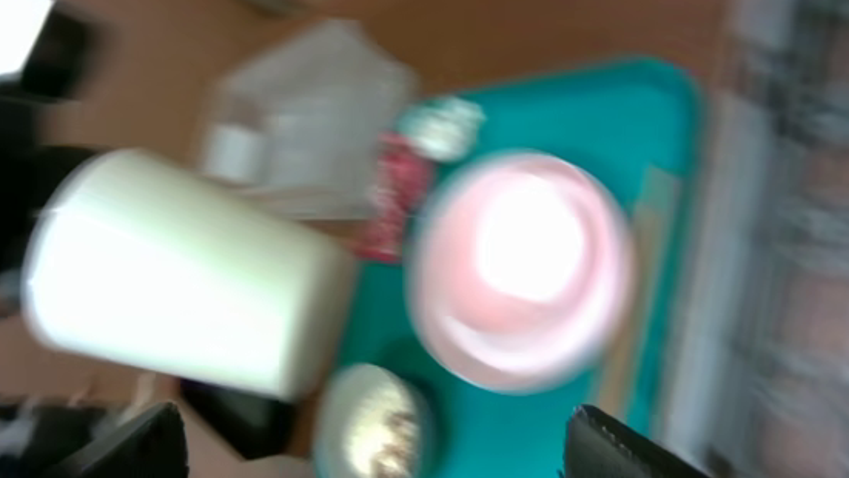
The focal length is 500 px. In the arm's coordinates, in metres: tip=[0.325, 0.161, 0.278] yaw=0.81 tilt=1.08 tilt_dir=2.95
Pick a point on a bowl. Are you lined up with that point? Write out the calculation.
Bowl: pixel (523, 258)
Spot straight below the gripper: (735, 453)
Error right in the picture ≈ -0.114 m
Error up in the picture ≈ 0.149 m
Picture right, in the arm's axes = (cos(yaw), sin(yaw)) = (cos(0.81), sin(0.81)) = (0.689, 0.724)
Picture up, in the arm's axes = (-sin(yaw), cos(yaw)) = (-0.724, 0.689)
Move = error right × picture right + error up × picture up = -0.114 × (0.689, 0.724) + 0.149 × (-0.724, 0.689) = (-0.186, 0.020) m
Goal = tip + move = (0.325, 0.161) + (-0.186, 0.020) = (0.139, 0.181) m
Distance to move = √((-0.186)² + 0.020²) = 0.187 m
Lined up (within 0.02 m)? 0.187 ≥ 0.02, so no
